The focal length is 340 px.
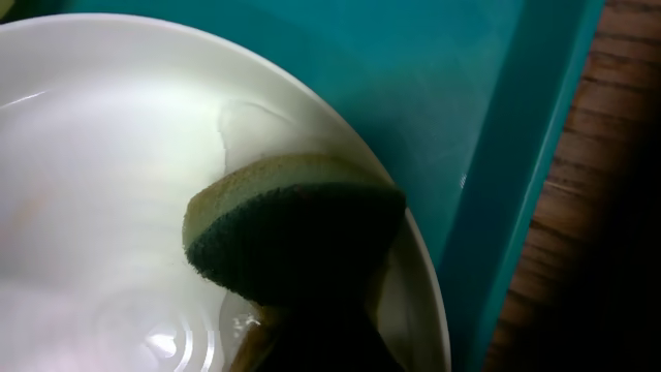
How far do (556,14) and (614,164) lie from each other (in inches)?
1.81

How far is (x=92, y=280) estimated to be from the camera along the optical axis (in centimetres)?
11.0

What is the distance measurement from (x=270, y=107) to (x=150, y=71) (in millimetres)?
37

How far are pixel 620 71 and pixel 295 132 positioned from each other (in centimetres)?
9.4

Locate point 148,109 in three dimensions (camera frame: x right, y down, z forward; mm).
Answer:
(-55, -23, 102)

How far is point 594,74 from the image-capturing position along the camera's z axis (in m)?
0.095

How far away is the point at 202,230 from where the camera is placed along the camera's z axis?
92 mm

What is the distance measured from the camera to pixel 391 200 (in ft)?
0.280

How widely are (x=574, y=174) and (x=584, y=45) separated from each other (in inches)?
1.50

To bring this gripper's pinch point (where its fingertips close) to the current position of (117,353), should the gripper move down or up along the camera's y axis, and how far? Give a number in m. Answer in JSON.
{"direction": "down", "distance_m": 0.021}

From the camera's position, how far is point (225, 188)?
0.097 m

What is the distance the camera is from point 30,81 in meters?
0.098

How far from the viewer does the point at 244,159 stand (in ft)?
0.333

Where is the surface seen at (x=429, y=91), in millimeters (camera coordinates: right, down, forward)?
(30, -28, 100)

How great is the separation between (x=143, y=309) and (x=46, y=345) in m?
0.034

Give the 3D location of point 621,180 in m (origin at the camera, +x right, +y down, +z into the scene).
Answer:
(0.085, -0.001, 0.096)

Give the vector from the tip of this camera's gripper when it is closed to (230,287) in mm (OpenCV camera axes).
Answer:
(-28, -5, 3)

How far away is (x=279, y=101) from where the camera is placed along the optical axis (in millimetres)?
96

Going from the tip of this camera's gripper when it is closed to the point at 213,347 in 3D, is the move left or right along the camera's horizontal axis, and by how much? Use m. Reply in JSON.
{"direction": "left", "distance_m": 0.037}

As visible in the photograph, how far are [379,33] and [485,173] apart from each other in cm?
5.2

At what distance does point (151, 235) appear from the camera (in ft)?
0.353

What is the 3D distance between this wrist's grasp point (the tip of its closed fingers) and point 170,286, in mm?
52
